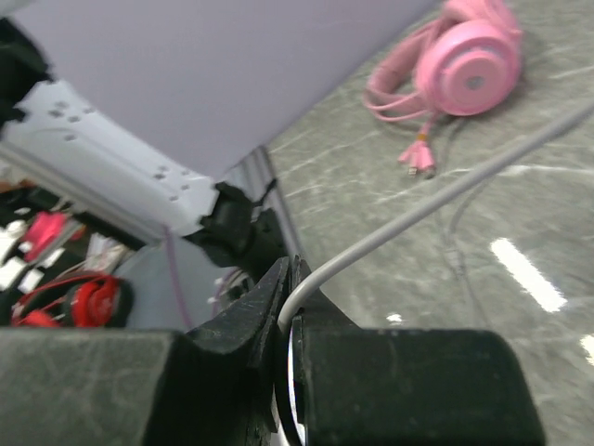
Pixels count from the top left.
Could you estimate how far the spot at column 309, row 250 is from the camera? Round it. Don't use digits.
fifty-one centimetres
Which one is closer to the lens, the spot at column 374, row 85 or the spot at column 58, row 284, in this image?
the spot at column 374, row 85
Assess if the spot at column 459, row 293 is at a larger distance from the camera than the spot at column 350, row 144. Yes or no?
no
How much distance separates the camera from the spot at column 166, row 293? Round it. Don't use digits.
sixty-seven centimetres
